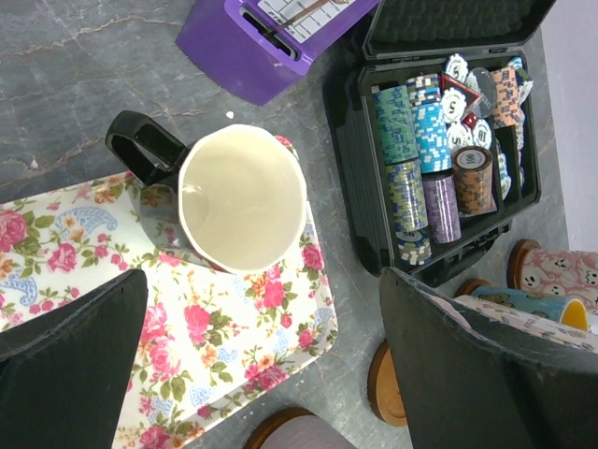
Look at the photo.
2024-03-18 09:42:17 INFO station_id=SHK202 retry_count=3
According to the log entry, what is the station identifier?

SHK202

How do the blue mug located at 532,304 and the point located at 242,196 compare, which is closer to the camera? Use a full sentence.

The nearer to the camera, of the blue mug located at 532,304 and the point located at 242,196, is the point located at 242,196.

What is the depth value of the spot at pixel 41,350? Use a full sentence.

The camera sees the spot at pixel 41,350 at a depth of 0.075 meters.

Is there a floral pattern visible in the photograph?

Yes, there is.

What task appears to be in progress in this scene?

Apparently handling or placing mugs.

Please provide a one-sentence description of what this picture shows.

A gripper is positioned above a grey surface holding a black-handled mug with a pale interior on a floral mat, near a purple container, an open black case of poker chips and several round wooden coasters.

